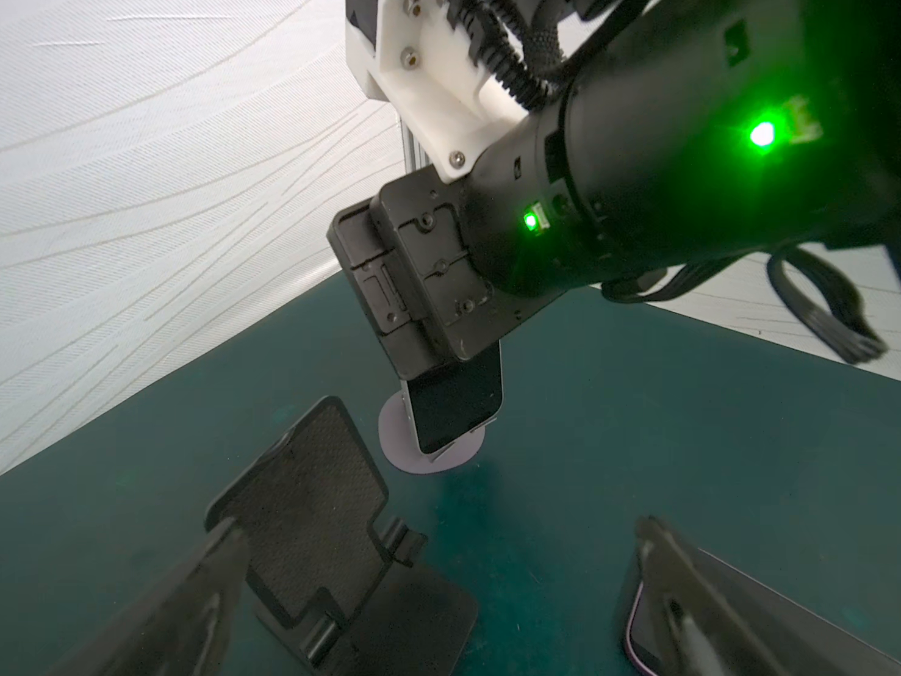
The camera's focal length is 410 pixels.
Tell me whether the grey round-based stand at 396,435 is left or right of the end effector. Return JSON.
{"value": "left"}
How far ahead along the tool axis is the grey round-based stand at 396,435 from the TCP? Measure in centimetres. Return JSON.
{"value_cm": 18}
